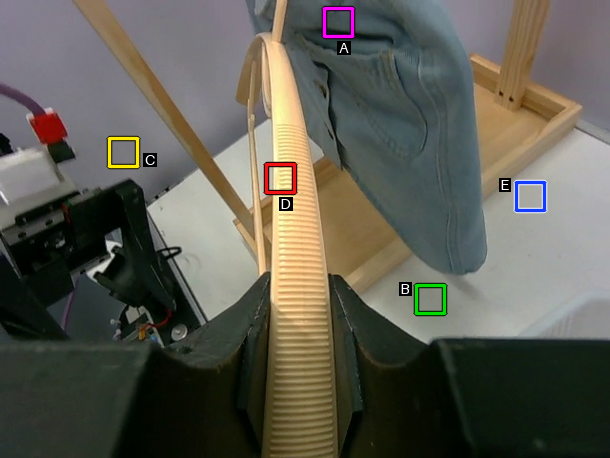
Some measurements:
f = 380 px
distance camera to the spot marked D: 136 mm
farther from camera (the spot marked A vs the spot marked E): The spot marked E
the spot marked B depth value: 562 mm
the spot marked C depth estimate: 780 mm
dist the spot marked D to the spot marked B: 487 mm
